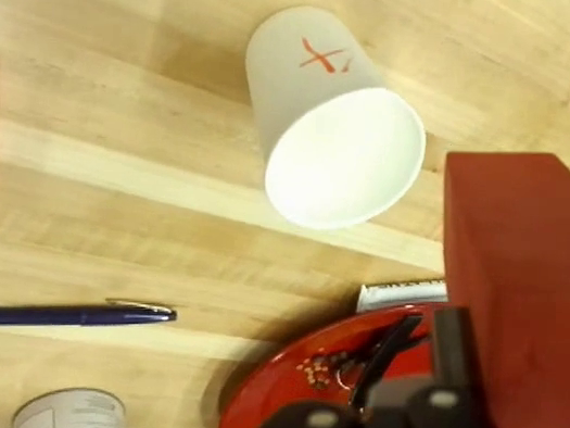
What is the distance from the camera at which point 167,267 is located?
1.692 ft

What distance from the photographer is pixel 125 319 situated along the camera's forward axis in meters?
0.528

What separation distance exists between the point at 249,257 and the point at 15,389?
185 millimetres

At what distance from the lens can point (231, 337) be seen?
22.98 inches

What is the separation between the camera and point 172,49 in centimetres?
41.0

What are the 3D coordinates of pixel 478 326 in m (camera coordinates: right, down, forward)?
(0.036, 0.021, 0.143)

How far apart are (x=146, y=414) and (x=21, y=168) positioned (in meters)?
0.260

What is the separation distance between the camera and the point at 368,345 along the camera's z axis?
0.626 metres

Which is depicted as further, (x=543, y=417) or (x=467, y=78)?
(x=467, y=78)

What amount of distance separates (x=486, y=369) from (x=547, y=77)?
15.06 inches

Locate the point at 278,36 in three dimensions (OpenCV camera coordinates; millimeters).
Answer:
(-2, -84, 392)

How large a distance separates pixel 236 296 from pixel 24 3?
9.47 inches

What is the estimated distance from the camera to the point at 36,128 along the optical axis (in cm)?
42.6

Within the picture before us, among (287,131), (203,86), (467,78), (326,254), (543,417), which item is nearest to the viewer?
(543,417)

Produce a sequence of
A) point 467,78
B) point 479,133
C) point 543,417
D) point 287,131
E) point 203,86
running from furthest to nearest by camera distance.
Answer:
point 479,133
point 467,78
point 203,86
point 287,131
point 543,417

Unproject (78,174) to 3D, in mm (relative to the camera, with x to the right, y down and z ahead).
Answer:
(-107, -20, 450)

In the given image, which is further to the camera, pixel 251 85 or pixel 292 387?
pixel 292 387

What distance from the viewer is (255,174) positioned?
18.81 inches

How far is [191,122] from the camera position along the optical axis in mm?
442

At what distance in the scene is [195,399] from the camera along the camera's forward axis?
0.630 meters

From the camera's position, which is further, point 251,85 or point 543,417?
point 251,85

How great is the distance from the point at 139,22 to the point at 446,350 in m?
0.294

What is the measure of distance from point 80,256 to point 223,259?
8.4 cm
